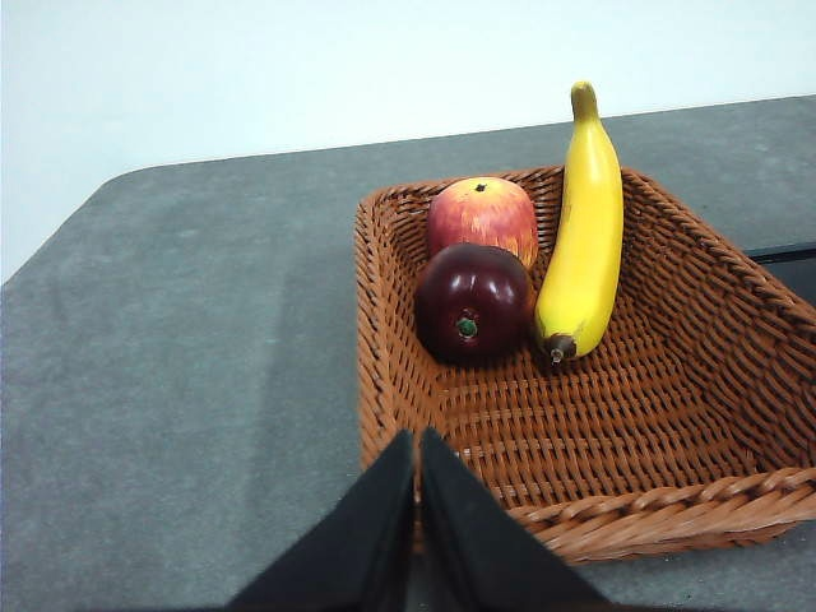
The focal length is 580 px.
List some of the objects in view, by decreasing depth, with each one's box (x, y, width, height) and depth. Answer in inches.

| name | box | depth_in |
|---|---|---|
| red apple | [427, 177, 111, 92] | 13.3 |
| yellow banana | [534, 82, 89, 281] | 11.5 |
| red apple | [414, 244, 122, 119] | 11.4 |
| brown wicker basket | [356, 167, 460, 395] | 10.7 |

